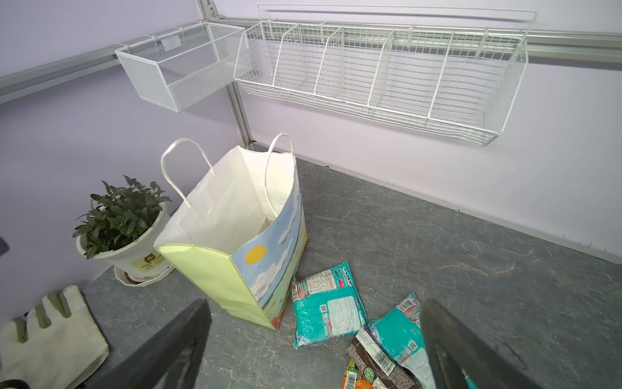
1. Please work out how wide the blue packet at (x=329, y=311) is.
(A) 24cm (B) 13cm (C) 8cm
B
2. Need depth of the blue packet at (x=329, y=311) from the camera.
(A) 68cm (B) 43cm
B
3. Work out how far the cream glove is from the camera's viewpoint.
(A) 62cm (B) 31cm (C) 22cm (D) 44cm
D
